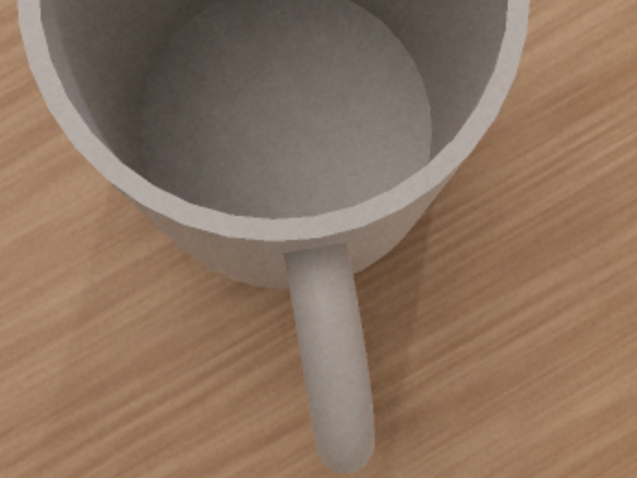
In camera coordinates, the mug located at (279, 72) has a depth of twenty-four centimetres.
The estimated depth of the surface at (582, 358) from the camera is twenty-four centimetres.
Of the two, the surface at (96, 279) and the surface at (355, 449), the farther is the surface at (96, 279).
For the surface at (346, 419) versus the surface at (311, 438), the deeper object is the surface at (311, 438).
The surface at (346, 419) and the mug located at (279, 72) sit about ten centimetres from each other.
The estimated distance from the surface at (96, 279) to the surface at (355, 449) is nine centimetres.
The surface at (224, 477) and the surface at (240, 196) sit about six centimetres from each other.
